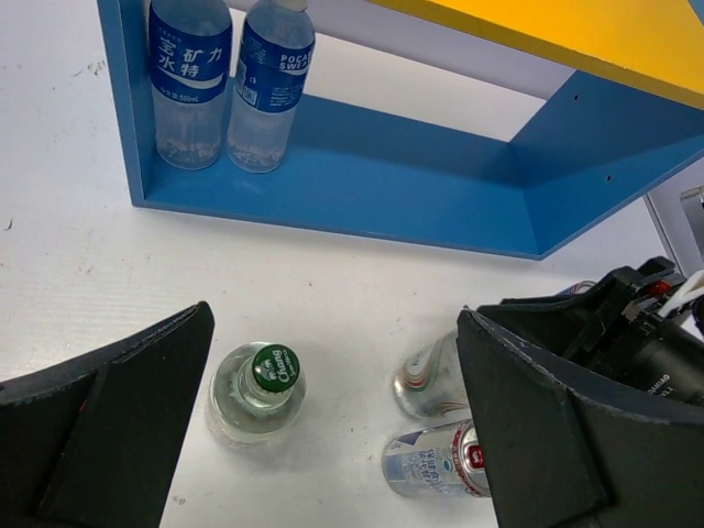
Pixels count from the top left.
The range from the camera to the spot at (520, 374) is 9.4 cm.
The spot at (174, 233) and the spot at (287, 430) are 22.1 cm apart.
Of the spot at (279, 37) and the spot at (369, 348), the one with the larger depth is the spot at (369, 348).
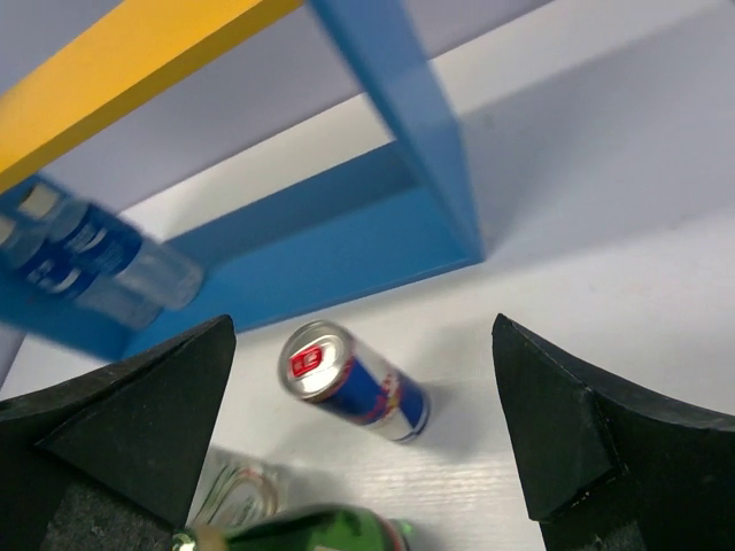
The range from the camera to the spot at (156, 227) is 75.5 cm.
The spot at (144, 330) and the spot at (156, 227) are 22.2 cm apart.
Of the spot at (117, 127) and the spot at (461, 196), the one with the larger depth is the spot at (117, 127).
